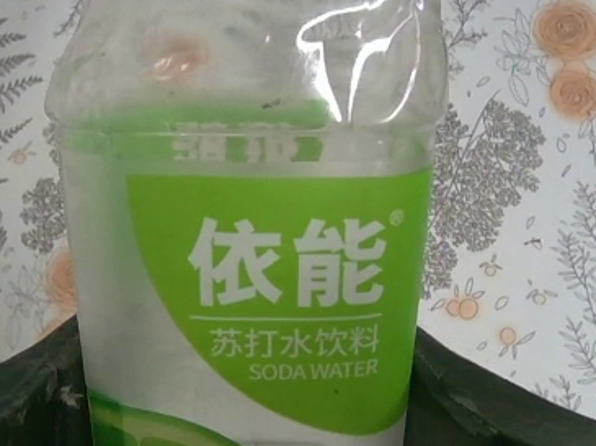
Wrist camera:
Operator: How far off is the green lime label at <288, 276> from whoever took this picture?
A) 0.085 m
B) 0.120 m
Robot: A)
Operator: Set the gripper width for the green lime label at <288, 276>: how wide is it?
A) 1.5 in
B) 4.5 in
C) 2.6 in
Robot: A)
